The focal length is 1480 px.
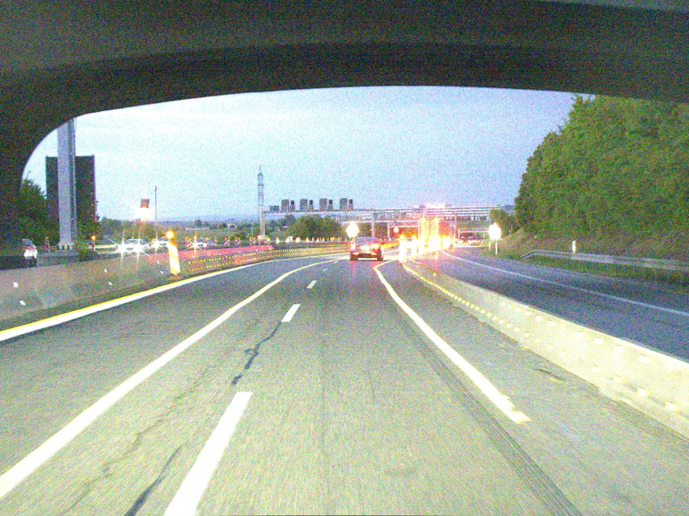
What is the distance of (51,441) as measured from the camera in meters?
10.5

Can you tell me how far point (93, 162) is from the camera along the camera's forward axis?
5526 centimetres

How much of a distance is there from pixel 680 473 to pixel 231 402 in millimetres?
4881

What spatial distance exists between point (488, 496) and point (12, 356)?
10.2 m

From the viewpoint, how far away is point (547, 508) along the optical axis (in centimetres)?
817

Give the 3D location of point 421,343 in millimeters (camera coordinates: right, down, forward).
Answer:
(1037, 1144, 19842)

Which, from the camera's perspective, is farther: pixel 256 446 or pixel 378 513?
pixel 256 446

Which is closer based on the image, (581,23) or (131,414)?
(131,414)

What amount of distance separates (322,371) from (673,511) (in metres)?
8.00

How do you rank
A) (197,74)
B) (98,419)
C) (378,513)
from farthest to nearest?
(197,74) > (98,419) > (378,513)

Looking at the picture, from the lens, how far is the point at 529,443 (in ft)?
34.9

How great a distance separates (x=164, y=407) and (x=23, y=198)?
27616 millimetres

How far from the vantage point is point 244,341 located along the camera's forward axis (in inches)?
795

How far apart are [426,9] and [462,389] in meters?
22.8

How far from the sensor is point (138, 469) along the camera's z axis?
932 centimetres

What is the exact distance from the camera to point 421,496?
8.61 m

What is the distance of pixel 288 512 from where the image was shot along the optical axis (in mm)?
8010

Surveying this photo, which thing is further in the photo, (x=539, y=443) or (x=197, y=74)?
(x=197, y=74)

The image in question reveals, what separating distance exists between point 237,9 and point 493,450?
2480 cm

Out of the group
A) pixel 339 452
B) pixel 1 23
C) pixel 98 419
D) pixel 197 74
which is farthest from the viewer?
pixel 197 74

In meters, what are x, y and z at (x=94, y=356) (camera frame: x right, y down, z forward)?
(-2.97, 1.16, 17.55)

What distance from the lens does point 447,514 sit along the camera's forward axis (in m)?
7.95

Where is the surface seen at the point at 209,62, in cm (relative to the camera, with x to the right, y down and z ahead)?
(-376, -542, 4104)
